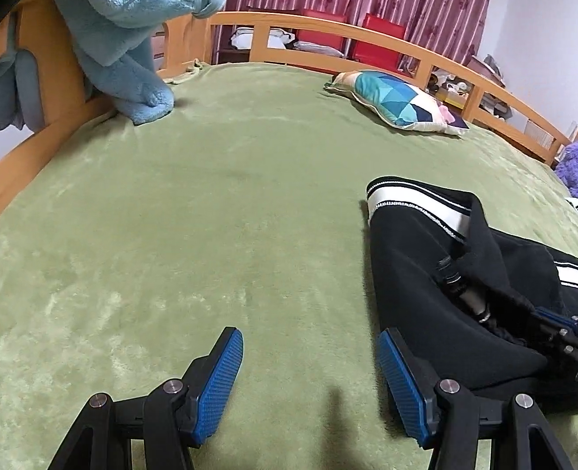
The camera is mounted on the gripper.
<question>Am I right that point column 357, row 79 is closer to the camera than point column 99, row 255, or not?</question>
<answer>No.</answer>
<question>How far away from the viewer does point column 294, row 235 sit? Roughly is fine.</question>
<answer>It's about 0.25 m away.</answer>
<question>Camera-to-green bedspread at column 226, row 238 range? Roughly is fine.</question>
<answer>Estimated at 0.24 m.</answer>
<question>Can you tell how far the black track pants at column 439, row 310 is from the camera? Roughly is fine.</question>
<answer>Roughly 0.16 m from the viewpoint.</answer>
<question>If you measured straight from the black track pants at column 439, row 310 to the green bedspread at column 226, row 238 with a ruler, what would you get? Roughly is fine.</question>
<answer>Looks like 0.18 m.</answer>
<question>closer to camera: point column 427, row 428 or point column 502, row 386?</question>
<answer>Going with point column 427, row 428.</answer>
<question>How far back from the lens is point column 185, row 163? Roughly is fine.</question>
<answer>Roughly 0.33 m.</answer>
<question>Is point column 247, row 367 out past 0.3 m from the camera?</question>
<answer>No.</answer>
